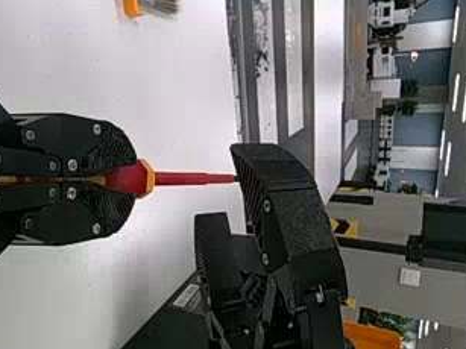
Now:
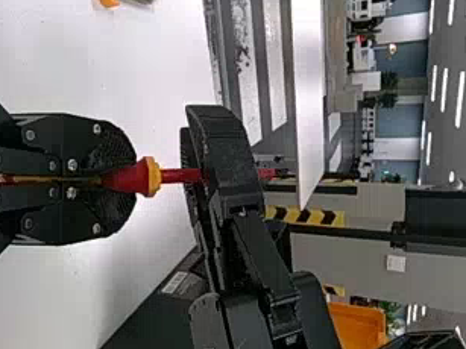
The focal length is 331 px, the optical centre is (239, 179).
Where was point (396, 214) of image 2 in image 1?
[413, 227]
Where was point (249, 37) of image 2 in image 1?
[269, 42]
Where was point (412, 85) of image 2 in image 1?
[432, 93]
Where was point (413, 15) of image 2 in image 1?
[437, 23]
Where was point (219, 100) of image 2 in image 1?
[237, 106]
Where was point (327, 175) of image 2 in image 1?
[342, 183]
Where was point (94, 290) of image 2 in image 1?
[107, 302]
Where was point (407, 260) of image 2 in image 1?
[422, 274]
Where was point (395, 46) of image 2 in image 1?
[417, 53]
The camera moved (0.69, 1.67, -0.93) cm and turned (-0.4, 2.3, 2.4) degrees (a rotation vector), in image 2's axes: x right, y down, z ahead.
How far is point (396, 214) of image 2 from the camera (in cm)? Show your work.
Match in image 1: (413, 227)
Lens distortion: small
Corrected for the turn = (413, 227) rotated by (0.4, -2.3, -2.4) degrees = (398, 217)
Disparity in y = 217 − 214 = 3 px, too small to triangulate
Depth by eye ≈ 248.9 cm
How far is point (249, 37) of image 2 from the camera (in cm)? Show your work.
Match in image 1: (269, 42)
Lens distortion: small
Corrected for the turn = (269, 42) rotated by (0.4, -2.3, -2.4) degrees = (250, 39)
Disparity in y = 39 − 37 = 2 px, too small to triangulate
Depth by eye ≈ 273.3 cm
